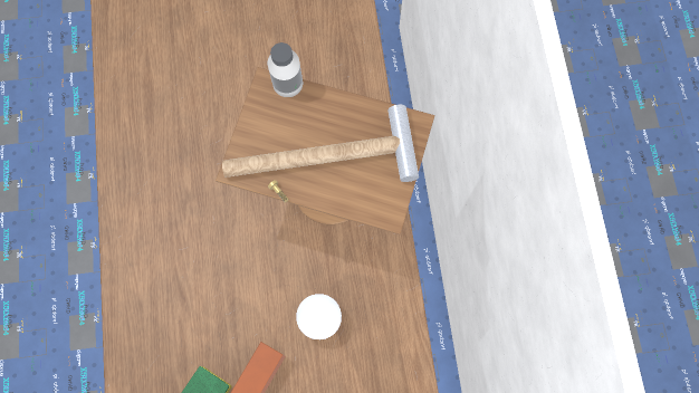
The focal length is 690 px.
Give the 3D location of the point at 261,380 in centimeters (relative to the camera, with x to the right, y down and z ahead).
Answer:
(-13.7, 28.7, 107.5)

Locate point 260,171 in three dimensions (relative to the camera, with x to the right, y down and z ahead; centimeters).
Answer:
(-12.8, -3.6, 99.1)

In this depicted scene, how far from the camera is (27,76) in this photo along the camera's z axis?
2021mm

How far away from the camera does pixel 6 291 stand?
1840 millimetres

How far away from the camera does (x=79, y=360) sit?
1787 millimetres

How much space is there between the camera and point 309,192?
39.22 inches

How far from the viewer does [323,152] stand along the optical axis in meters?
0.987

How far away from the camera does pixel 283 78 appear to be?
0.980 metres

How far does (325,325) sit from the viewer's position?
1.077 metres

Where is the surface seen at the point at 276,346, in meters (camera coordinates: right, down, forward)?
(-0.121, 0.248, 1.134)

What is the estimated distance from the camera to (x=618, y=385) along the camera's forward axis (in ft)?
2.335

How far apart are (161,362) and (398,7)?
1.344 meters

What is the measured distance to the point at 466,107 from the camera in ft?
4.174
